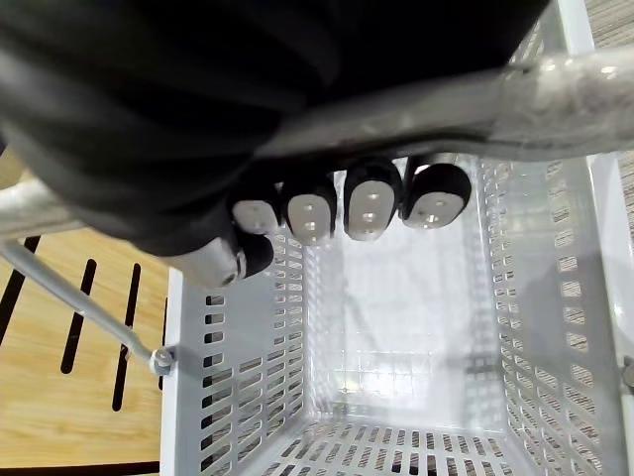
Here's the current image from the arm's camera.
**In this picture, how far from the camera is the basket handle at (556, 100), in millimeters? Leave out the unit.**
56

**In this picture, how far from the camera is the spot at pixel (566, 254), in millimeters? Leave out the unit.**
152

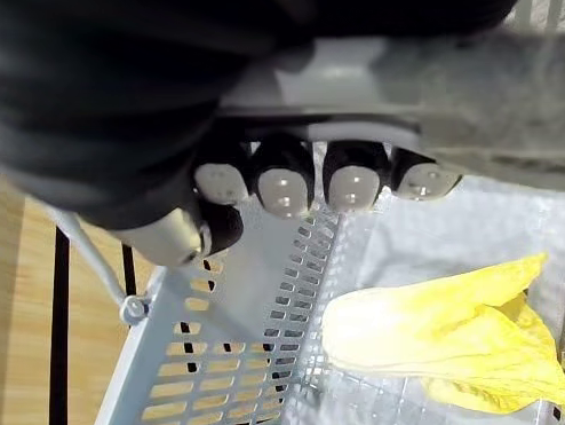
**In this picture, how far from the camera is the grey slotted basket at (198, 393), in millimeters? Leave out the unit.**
242

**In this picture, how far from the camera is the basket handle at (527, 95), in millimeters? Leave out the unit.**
56

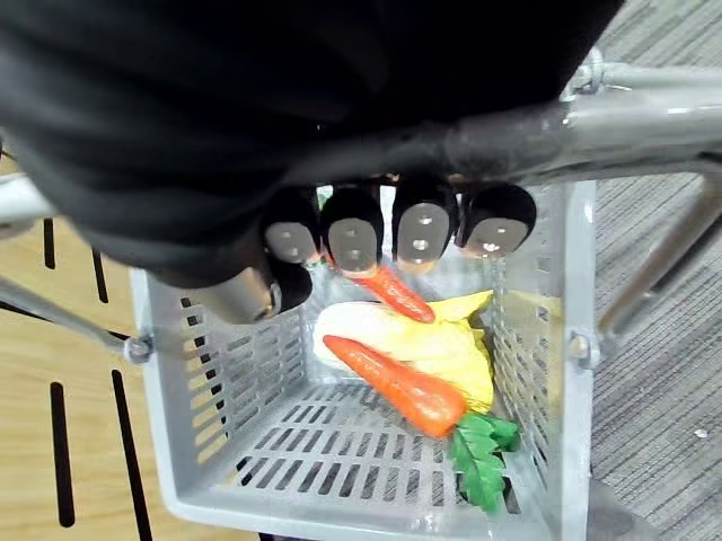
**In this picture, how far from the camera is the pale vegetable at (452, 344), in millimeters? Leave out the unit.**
324

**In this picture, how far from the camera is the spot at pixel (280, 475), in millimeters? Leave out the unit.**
255

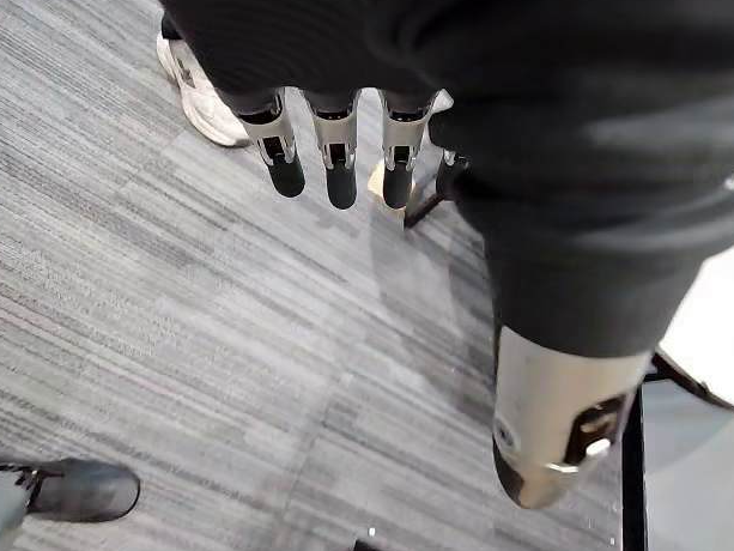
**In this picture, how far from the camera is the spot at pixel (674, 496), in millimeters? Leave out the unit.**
764

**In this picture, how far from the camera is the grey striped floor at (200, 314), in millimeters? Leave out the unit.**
561

